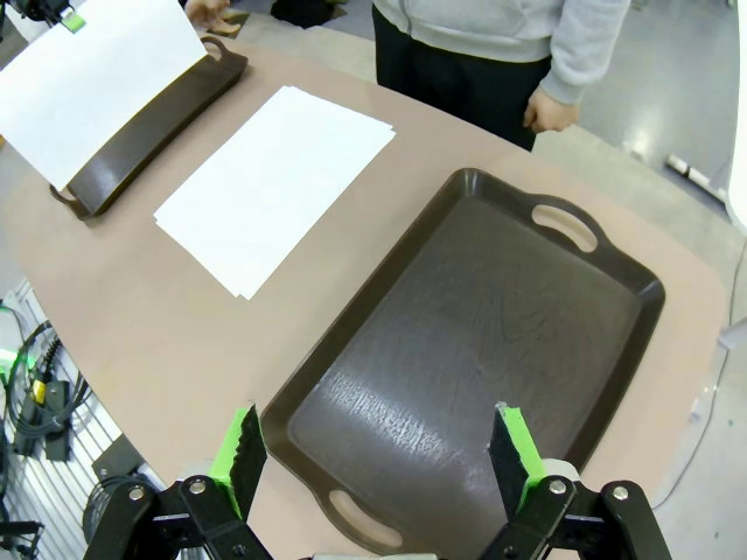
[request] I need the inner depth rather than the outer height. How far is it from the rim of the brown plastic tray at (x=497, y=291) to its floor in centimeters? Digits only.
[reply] 2.2
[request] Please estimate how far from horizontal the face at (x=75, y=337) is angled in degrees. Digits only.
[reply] 0
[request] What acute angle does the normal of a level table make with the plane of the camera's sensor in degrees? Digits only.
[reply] 66
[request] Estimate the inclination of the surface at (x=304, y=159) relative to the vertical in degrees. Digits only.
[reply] 90
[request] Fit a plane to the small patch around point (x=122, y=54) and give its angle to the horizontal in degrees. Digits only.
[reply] 70
